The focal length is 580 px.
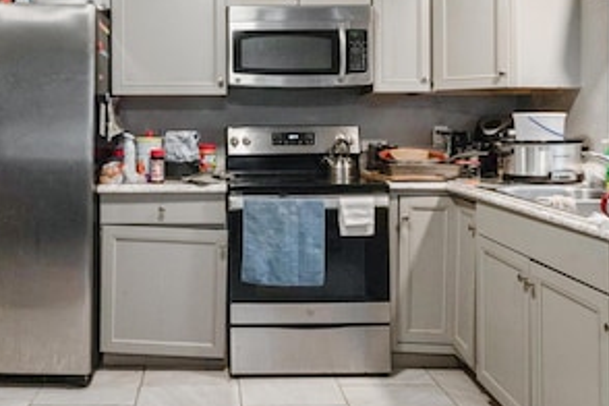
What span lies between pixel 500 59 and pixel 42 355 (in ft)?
8.48

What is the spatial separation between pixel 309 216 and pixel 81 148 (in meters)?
1.08

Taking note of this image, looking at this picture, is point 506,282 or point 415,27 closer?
point 506,282

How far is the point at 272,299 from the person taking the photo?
9.13 ft

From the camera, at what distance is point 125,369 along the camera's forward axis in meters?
2.79

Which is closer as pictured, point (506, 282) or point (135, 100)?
point (506, 282)

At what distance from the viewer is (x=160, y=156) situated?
2897 mm

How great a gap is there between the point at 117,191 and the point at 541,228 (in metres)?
1.74

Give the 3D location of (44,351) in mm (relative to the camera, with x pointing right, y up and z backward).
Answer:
(-1179, -669, -2510)

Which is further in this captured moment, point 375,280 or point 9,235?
point 375,280

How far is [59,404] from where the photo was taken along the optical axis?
2394mm

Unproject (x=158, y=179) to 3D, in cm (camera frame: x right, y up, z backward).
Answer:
(-76, 12, -288)

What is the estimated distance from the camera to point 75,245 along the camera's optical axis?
2.49m

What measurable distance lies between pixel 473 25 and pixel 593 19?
519mm

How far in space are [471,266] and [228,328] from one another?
1.14 m

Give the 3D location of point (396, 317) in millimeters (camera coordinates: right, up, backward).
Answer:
(414, -547, -3016)

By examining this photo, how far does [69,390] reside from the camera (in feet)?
8.31

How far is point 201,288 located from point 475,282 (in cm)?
122

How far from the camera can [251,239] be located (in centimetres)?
271

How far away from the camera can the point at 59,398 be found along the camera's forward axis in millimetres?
2450

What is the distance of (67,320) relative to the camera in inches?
99.0
